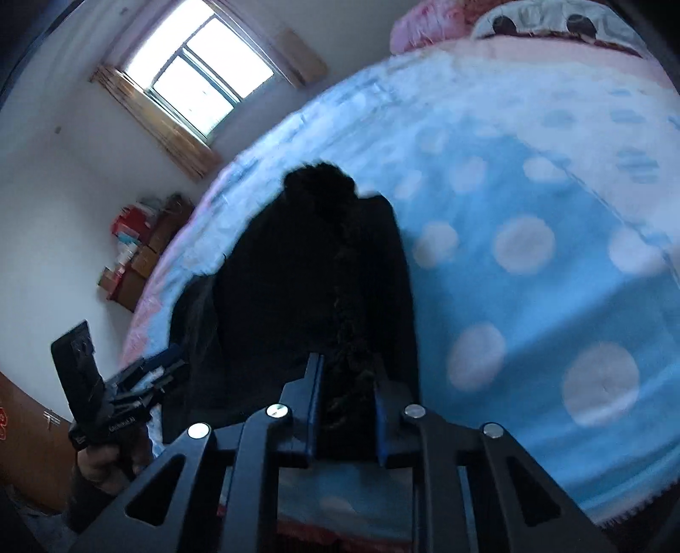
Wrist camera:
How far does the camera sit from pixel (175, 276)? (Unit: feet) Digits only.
2.0
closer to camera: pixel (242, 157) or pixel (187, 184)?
pixel (242, 157)
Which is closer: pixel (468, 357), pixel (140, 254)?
pixel (468, 357)
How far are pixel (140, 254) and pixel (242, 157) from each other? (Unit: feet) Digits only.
4.2
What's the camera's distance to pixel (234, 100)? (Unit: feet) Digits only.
5.7
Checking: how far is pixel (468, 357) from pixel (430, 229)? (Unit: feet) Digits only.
0.3
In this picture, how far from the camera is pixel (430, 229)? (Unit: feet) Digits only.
0.5
